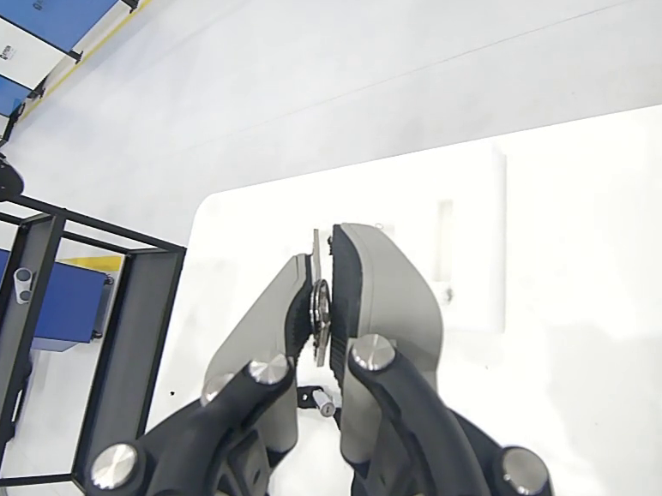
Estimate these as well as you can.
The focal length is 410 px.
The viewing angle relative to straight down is 41°.
